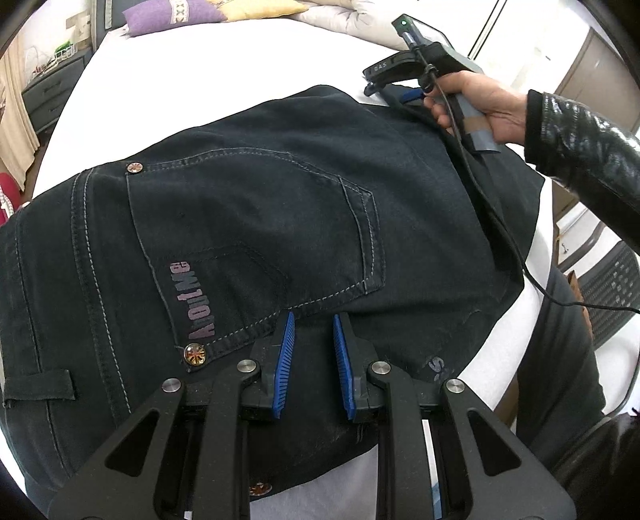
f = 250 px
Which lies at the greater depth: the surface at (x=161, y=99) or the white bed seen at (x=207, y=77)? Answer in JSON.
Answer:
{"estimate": "white bed seen at (x=207, y=77)"}
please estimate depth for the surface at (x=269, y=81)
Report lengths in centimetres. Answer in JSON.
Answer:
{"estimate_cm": 30.6}
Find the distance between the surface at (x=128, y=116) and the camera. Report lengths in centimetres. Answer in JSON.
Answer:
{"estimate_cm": 22.4}
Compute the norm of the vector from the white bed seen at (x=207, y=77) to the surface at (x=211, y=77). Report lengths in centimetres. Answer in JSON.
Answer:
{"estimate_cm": 0.8}
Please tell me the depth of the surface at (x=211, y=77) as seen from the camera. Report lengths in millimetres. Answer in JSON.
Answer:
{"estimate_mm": 299}
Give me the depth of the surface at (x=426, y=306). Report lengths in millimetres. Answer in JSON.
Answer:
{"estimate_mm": 170}
